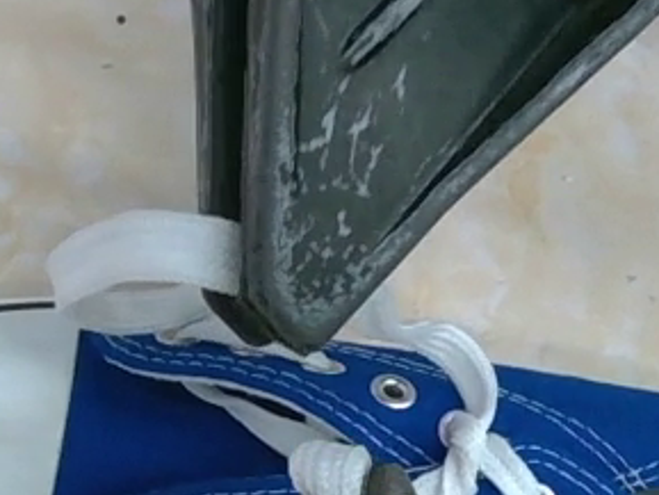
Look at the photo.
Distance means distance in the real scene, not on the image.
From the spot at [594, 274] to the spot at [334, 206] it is 0.183m.
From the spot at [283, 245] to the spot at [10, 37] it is 0.208m.
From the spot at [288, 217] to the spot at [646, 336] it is 0.191m.
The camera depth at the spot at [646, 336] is 0.283m.
